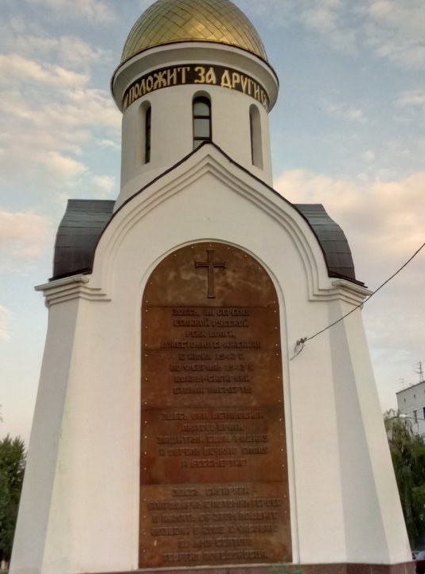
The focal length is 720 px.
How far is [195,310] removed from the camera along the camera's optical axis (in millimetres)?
11660

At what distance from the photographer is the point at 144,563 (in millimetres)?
10346

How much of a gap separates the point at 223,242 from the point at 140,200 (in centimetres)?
158

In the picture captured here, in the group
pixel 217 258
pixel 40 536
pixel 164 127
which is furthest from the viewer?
pixel 164 127

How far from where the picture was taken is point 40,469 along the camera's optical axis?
10.7 m

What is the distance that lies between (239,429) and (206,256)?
9.51 feet

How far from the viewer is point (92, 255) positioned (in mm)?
11885

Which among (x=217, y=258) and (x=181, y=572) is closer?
(x=181, y=572)

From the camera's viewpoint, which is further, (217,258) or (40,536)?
(217,258)

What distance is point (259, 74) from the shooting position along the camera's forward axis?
15.2m

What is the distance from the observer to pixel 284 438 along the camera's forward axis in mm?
11121

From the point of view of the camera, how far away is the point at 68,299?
1162 centimetres

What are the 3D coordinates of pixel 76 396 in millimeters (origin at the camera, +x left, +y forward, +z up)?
(2041, 10883, -1642)

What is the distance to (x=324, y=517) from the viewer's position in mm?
10864

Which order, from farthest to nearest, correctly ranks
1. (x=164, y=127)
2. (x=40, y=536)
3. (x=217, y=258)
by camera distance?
(x=164, y=127), (x=217, y=258), (x=40, y=536)

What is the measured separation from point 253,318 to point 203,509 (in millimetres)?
3069

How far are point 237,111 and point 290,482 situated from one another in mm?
7547

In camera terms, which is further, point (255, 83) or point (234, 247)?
point (255, 83)

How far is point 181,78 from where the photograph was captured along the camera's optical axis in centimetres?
1459

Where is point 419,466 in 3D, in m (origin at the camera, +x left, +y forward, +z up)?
(-9.22, 32.20, -7.98)

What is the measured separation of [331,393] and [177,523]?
3119 millimetres

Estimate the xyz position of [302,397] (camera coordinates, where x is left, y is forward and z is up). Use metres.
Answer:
(-1.41, 11.38, -1.74)

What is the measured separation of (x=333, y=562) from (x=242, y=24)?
10.7 meters
